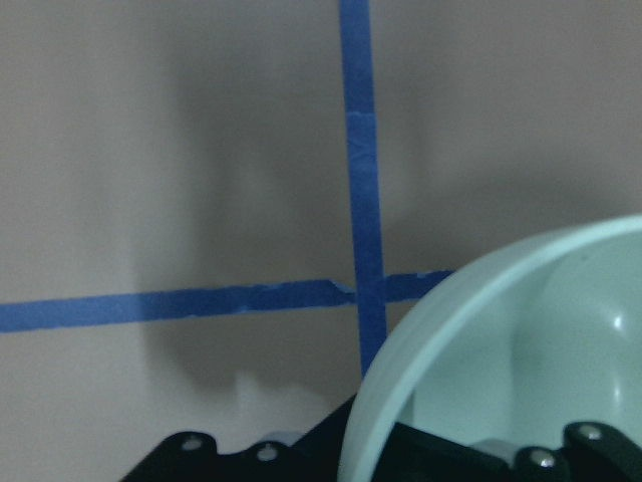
Operator: Less than 7 cm between the lens and the surface at 132,208?
Robot: no
Operator: From the camera, how far is the surface at 421,148? Reply in plain English.
Robot: From the look of it, the surface at 421,148 is 15.9 cm from the camera.
Operator: Say the depth of the green bowl at 522,341. Reply in plain English.
Robot: The green bowl at 522,341 sits 15.6 cm from the camera.
Operator: Estimate the distance from the camera to the surface at 446,244. Reply in plain English.
Robot: From the lens, the surface at 446,244 is about 16.4 cm away.
